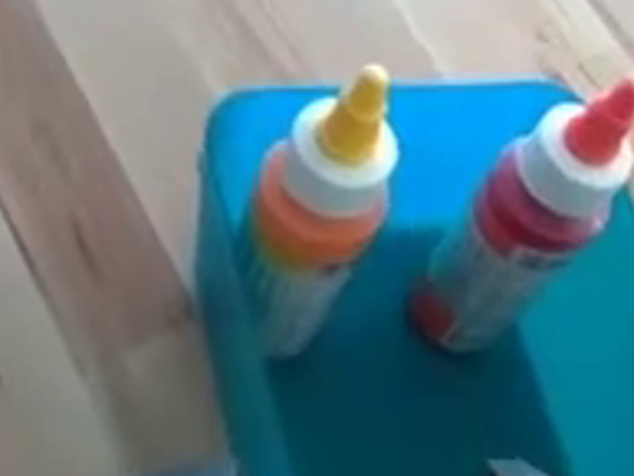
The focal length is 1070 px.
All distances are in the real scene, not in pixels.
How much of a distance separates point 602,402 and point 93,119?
194 millimetres

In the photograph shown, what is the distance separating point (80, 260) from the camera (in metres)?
0.341

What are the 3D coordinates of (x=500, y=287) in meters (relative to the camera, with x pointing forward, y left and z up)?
(0.325, -0.055, -0.015)

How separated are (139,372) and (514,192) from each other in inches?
4.92

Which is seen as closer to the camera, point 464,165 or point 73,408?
point 73,408

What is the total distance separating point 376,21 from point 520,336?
14.1cm

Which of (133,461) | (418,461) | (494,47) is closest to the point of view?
(133,461)

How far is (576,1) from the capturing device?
0.468m

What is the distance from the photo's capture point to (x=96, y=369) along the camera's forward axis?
32.3cm

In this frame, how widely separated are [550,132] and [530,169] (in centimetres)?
1.1

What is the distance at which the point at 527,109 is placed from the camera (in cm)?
34.3

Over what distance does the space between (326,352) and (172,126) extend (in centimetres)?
9.8

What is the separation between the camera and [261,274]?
293 mm

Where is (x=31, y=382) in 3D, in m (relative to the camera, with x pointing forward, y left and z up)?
(0.315, 0.086, -0.044)

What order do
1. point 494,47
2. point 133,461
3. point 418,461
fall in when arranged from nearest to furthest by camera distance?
point 133,461
point 418,461
point 494,47

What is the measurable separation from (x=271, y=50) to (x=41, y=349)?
15.1 cm

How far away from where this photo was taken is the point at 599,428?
340 millimetres

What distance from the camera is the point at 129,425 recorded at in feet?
1.040

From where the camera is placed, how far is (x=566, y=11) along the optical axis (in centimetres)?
46.3

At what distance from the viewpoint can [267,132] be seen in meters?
0.311

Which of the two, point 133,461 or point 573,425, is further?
point 573,425

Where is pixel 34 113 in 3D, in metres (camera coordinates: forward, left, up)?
(0.365, 0.097, 0.042)

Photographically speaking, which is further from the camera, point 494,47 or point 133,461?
point 494,47
